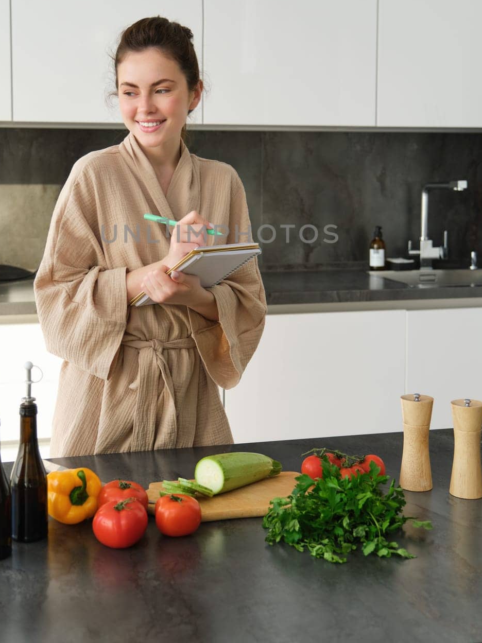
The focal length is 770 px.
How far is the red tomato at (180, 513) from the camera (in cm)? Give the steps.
Opposite edges: (154, 515), (201, 515)
Physical span ≈ 6.8 cm
Span in pixels = 201 - 154 = 47 px
Depth = focal length * physical span / span in pixels = 770 * 6.8 / 47 = 111.4 cm
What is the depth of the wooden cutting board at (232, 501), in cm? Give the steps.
Opposite edges: (148, 504), (292, 492)
Physical span ≈ 23.0 cm
Span in pixels = sqrt((292 - 148)^2 + (504 - 492)^2) = 144 px
Depth = focal length * physical span / span in pixels = 770 * 23.0 / 144 = 123.0 cm
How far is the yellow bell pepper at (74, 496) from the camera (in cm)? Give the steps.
Opposite edges: (74, 468), (74, 524)
Physical span ≈ 8.3 cm
Span in pixels = 524 - 468 = 56 px
Depth = focal length * physical span / span in pixels = 770 * 8.3 / 56 = 114.1 cm
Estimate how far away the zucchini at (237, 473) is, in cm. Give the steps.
Opposite edges: (195, 482), (277, 462)
Physical span ≈ 13.8 cm
Span in pixels = sqrt((277 - 195)^2 + (482 - 462)^2) = 84 px
Depth = focal length * physical span / span in pixels = 770 * 13.8 / 84 = 126.5 cm
